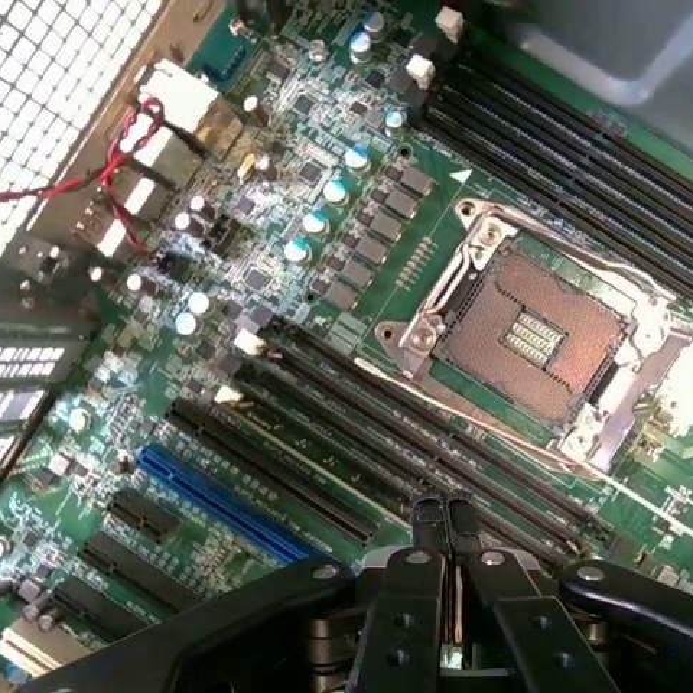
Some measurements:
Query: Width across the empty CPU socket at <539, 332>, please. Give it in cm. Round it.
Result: Maybe 6 cm.
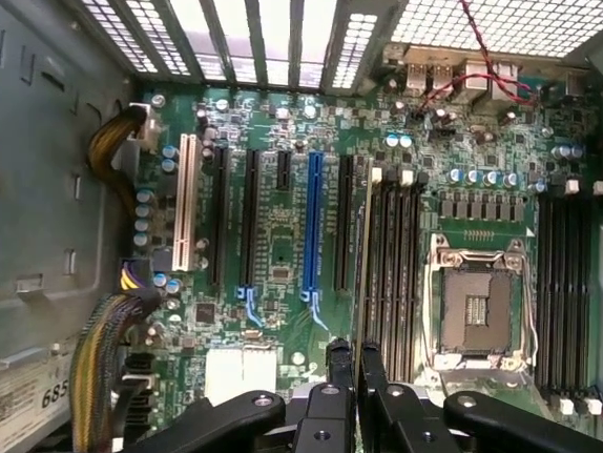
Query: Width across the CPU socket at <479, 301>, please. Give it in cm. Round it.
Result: Maybe 5 cm.
